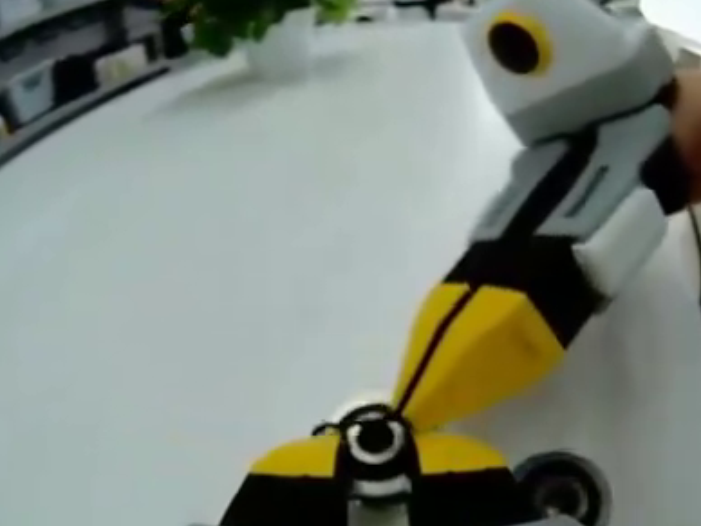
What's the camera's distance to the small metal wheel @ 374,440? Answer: 11.6 centimetres
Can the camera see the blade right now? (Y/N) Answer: N
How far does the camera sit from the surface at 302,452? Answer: 9.6 centimetres
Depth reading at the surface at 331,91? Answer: 53.2 centimetres
